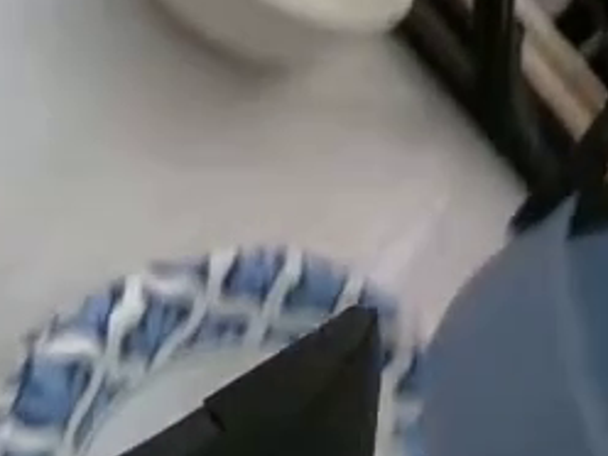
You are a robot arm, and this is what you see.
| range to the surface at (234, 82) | 43.2 centimeters |
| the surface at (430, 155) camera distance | 48.8 centimeters |
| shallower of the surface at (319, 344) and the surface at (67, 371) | the surface at (319, 344) |
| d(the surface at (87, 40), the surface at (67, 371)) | 19.8 centimeters |
